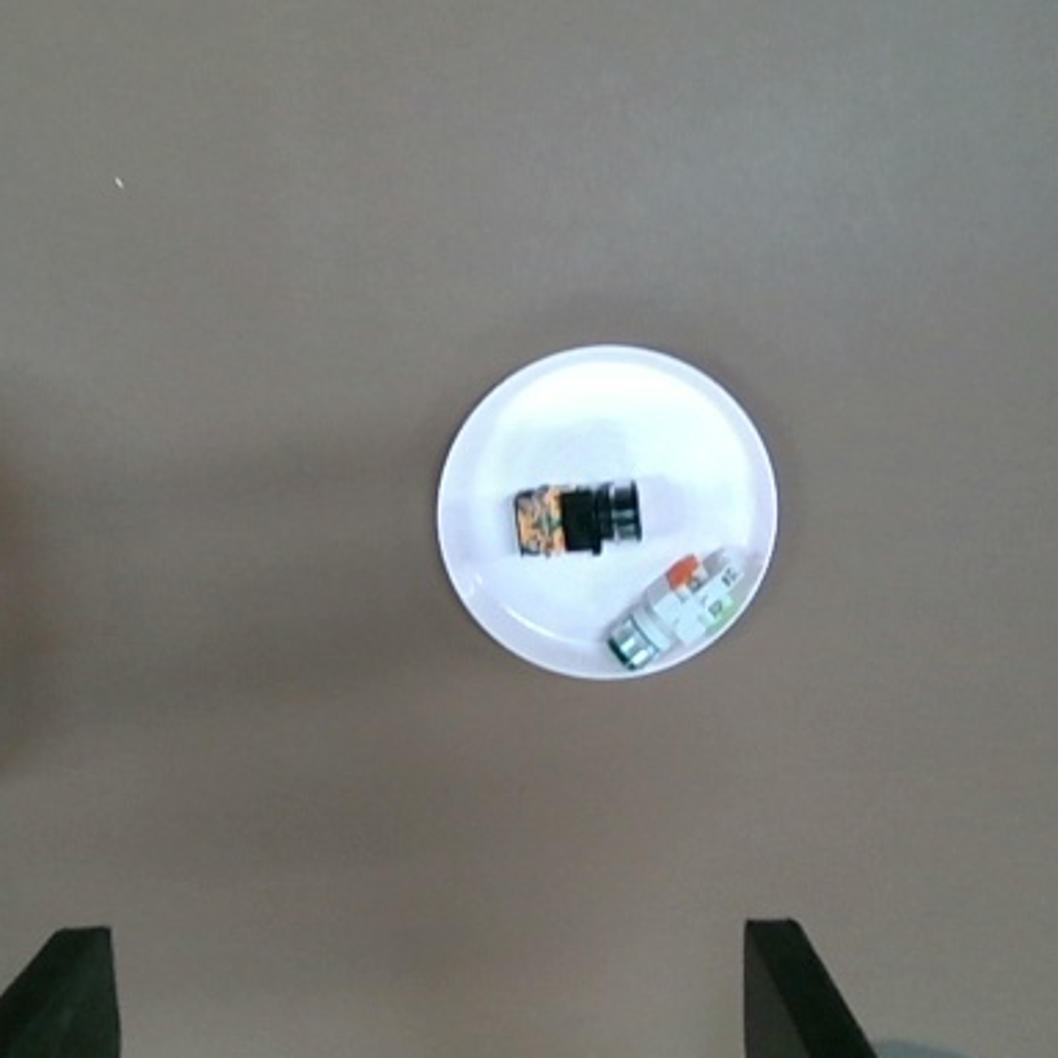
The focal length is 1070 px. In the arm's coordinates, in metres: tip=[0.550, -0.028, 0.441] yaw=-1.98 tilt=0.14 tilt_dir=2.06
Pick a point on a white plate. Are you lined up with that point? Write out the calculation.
White plate: at (579, 417)
Where the gripper would land: (540, 489)
Offset right in the image: about 0.021 m
Offset up in the image: about 0.039 m
Image right, in the arm's axes = (cos(yaw), sin(yaw)) = (cos(-1.98), sin(-1.98)) = (-0.398, -0.917)
Image up, in the arm's axes = (-sin(yaw), cos(yaw)) = (0.917, -0.398)
Move = offset right * image right + offset up * image up = 0.021 * (-0.398, -0.917) + 0.039 * (0.917, -0.398) = (0.027, -0.035) m
Target = tip + move = (0.550, -0.028) + (0.027, -0.035) = (0.577, -0.063) m
Distance to move = sqrt(0.027^2 + (-0.035)^2) = 0.044 m
Lined up (within 0.02 m)? 0.044 >= 0.02, so no
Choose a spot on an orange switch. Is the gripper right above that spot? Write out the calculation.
Orange switch: at (579, 519)
Where the gripper would land: (540, 489)
Offset right in the image: about 0.022 m
Offset up in the image: about -0.015 m
Image right, in the arm's axes = (cos(yaw), sin(yaw)) = (cos(-1.98), sin(-1.98)) = (-0.398, -0.917)
Image up, in the arm's axes = (-sin(yaw), cos(yaw)) = (0.917, -0.398)
Move = offset right * image right + offset up * image up = 0.022 * (-0.398, -0.917) + (-0.015) * (0.917, -0.398) = (-0.023, -0.014) m
Target = tip + move = (0.550, -0.028) + (-0.023, -0.014) = (0.527, -0.042) m
Distance to move = sqrt((-0.023)^2 + (-0.014)^2) = 0.027 m
Lined up (within 0.02 m)? 0.027 >= 0.02, so no
